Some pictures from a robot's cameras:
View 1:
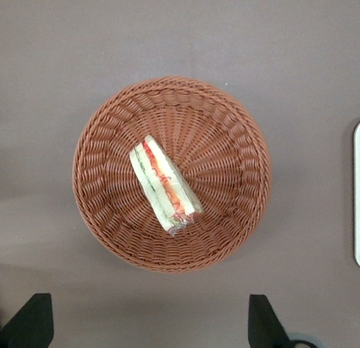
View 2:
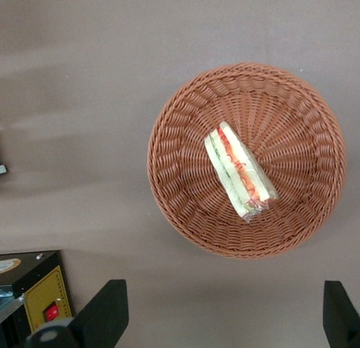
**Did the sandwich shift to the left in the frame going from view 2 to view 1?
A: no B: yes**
B

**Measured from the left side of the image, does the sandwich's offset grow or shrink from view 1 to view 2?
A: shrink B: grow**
B

